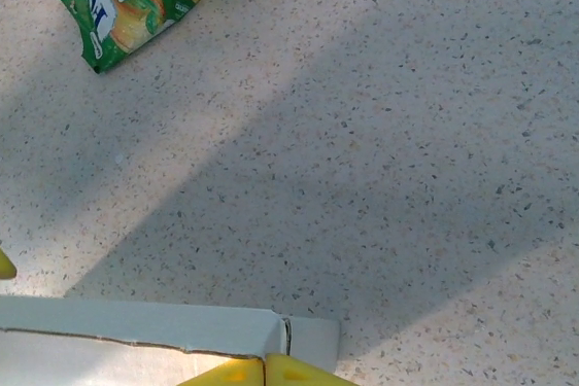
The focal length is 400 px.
Suppose the snack packet at pixel (131, 7) and a cup placed at the exact middle of the image trade positions. Which way does the snack packet at pixel (131, 7) travel, right or left?
a: left
b: right
b
Say the snack packet at pixel (131, 7) is blown rightward. Does it drift toward the edge or the middle of the image?
a: the middle
b: the edge
a
